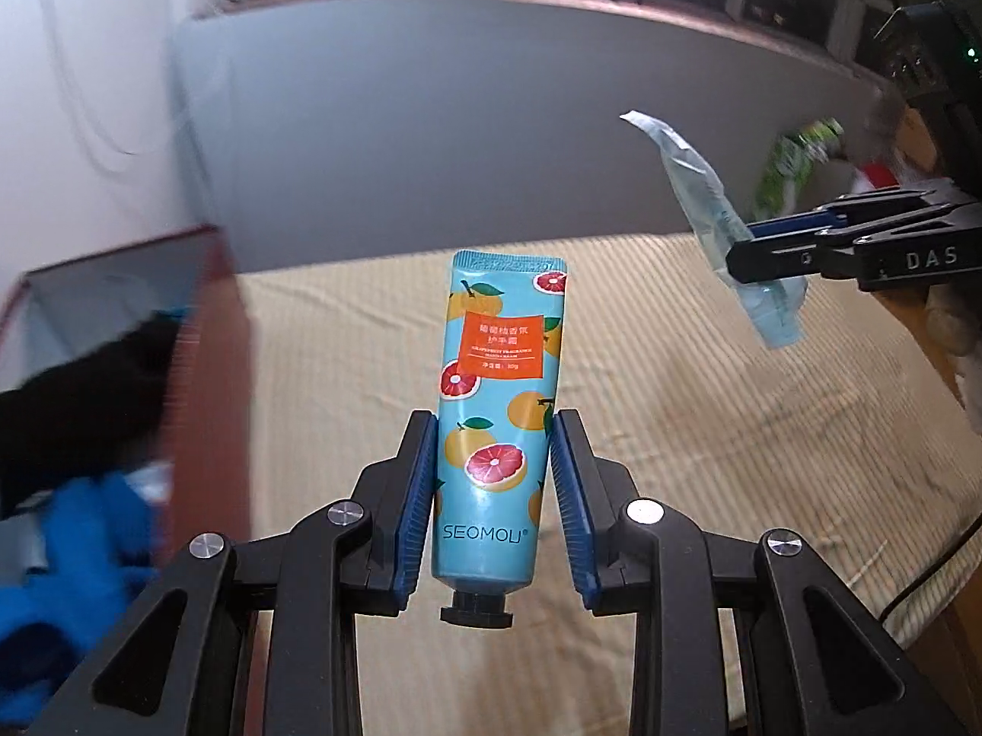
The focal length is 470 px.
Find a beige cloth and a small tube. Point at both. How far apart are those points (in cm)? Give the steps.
Beige cloth: at (836, 437), depth ≈ 28.2 cm
Small tube: at (505, 300), depth ≈ 13.8 cm
Gap across the image ≈ 28.2 cm
Depth gap = 28.2 − 13.8 = 14.4 cm
Straight-line distance = √(gap across the image² + depth gap²) = √(28.2² + 14.4²) = 31.7 cm
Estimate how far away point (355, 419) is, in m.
0.280
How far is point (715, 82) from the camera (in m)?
0.746
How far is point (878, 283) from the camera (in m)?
0.136
